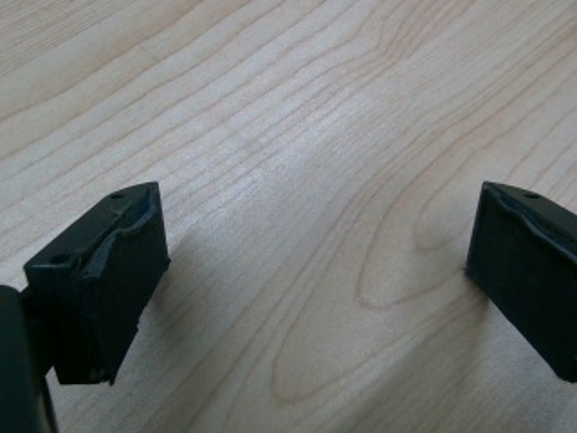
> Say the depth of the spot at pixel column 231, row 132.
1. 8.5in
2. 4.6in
2
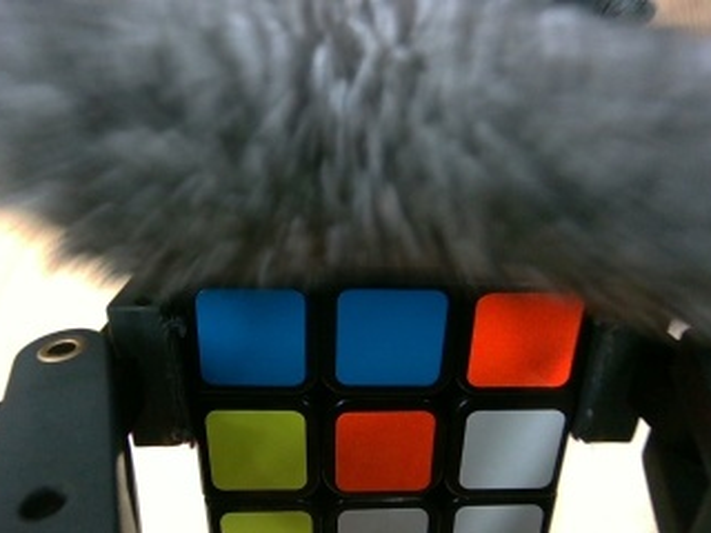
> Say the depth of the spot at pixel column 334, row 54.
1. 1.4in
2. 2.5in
2
